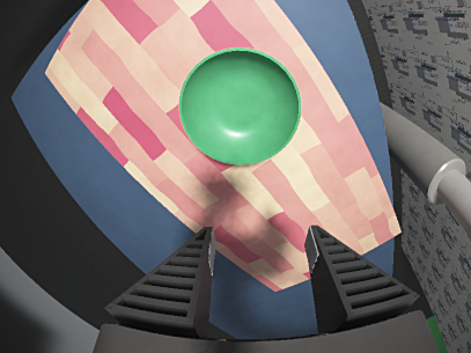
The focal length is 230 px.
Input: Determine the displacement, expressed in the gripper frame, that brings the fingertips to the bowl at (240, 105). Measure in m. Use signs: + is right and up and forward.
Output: -0.014, 0.027, 0.161
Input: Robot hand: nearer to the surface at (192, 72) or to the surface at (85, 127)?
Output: surface at (192, 72)
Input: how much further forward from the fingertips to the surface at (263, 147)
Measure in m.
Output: 0.143
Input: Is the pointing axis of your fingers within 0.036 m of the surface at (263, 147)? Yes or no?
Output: yes
